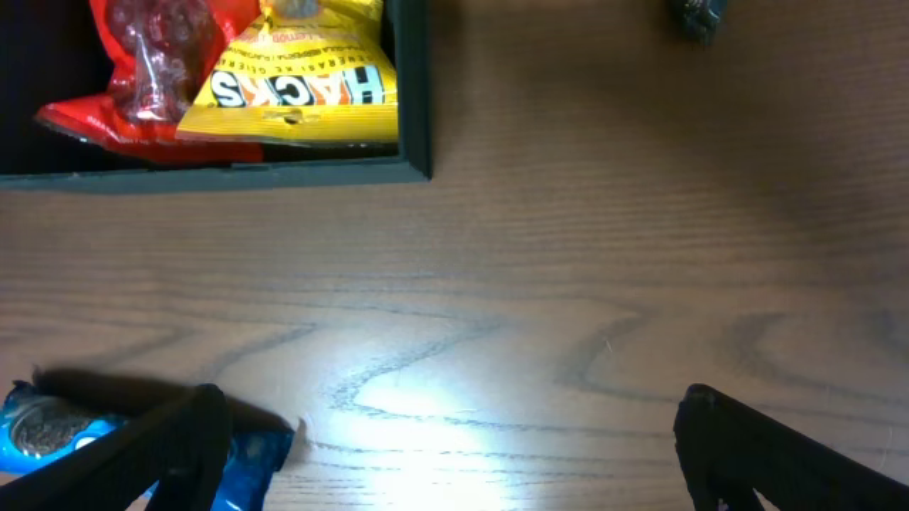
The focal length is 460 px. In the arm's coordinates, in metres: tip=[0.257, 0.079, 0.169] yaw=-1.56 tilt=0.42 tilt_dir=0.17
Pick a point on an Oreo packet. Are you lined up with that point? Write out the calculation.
Oreo packet: at (41, 425)
Spot straight below the gripper: (473, 307)
Offset right in the picture ≈ -0.244 m
Offset up in the picture ≈ -0.067 m
Picture right, in the arm's axes = (cos(yaw), sin(yaw)) = (cos(-1.56), sin(-1.56)) = (0.011, -1.000)
Picture up, in the arm's axes = (-sin(yaw), cos(yaw)) = (1.000, 0.011)
Move = offset right · picture right + offset up · picture up = -0.244 · (0.011, -1.000) + (-0.067) · (1.000, 0.011) = (-0.070, 0.243) m
New position = tip + move = (0.257, 0.079) + (-0.070, 0.243) = (0.187, 0.322) m
Length of the move = √((-0.070)² + 0.243²) = 0.253 m
Lined up (within 0.02 m)? 0.253 ≥ 0.02, so no
